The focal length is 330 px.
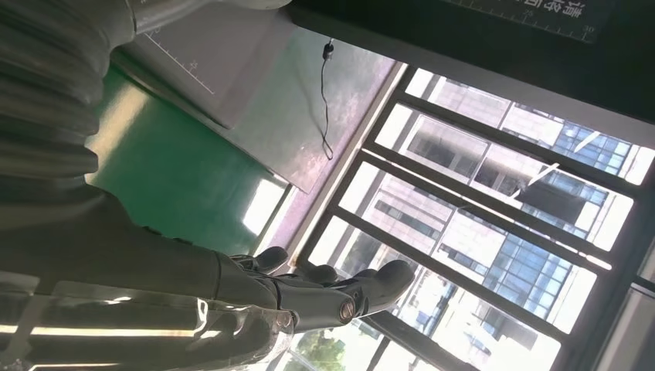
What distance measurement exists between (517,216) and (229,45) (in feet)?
10.381

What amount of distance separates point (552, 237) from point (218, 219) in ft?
10.139

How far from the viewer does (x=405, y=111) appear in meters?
3.545

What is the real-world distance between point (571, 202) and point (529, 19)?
321.8cm

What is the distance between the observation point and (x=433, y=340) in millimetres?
2809

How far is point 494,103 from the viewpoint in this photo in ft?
10.827

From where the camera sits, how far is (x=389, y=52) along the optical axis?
350mm

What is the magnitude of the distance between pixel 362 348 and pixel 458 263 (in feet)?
3.724

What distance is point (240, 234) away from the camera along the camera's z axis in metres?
0.651

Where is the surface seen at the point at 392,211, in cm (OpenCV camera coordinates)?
(64.6, 21.2, 324.4)

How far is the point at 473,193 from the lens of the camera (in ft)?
10.144

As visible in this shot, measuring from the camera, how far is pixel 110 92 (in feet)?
0.970

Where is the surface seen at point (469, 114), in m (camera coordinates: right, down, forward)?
(1.442, -0.756, 3.345)

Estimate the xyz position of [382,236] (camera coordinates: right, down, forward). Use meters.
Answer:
(0.537, 0.444, 3.177)

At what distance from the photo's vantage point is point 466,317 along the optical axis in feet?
9.181

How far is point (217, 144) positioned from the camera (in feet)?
1.519

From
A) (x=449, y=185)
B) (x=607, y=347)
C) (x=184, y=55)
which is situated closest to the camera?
(x=184, y=55)

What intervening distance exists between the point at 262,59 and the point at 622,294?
3.202m

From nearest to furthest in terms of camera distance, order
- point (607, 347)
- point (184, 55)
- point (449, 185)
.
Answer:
1. point (184, 55)
2. point (607, 347)
3. point (449, 185)

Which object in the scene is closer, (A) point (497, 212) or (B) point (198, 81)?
(B) point (198, 81)

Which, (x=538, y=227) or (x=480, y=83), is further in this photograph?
(x=538, y=227)

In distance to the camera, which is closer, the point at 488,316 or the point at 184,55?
the point at 184,55

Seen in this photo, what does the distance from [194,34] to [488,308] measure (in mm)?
3095
